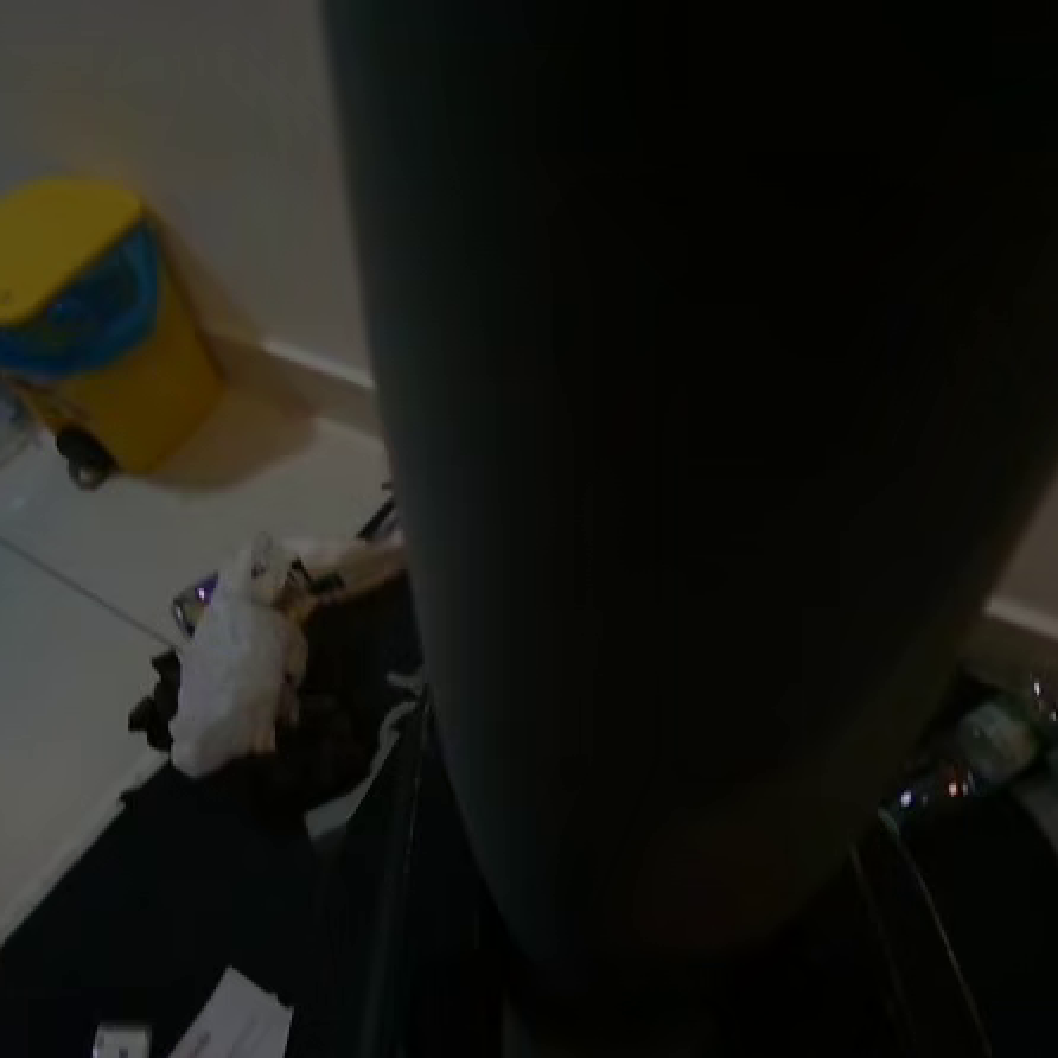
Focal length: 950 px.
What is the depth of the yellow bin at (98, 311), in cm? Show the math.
Real size: about 16.9 cm
Edge pixels: (18, 382), (160, 257)
Apparent size = sqrt((160 - 18)^2 + (382 - 257)^2) = 189 px
Depth = focal length * real size / apparent size = 950 * 16.9 / 189 = 84.9 cm
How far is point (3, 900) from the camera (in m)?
0.675
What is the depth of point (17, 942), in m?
0.645
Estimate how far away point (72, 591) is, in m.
0.843
